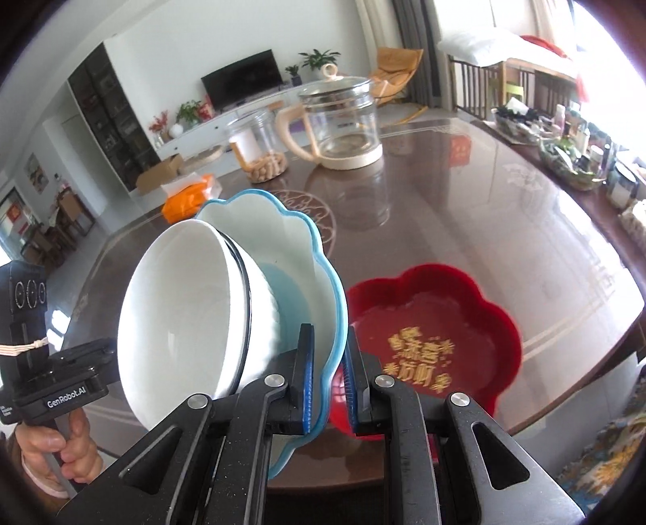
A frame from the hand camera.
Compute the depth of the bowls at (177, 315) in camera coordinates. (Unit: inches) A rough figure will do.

5 in.

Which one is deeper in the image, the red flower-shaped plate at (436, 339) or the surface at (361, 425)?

The red flower-shaped plate at (436, 339).

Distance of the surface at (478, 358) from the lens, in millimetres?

190 mm.

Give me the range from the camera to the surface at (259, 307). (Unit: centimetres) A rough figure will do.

10 cm.

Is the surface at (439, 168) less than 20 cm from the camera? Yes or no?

No.

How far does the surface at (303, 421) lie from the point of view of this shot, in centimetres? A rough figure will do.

7 cm.

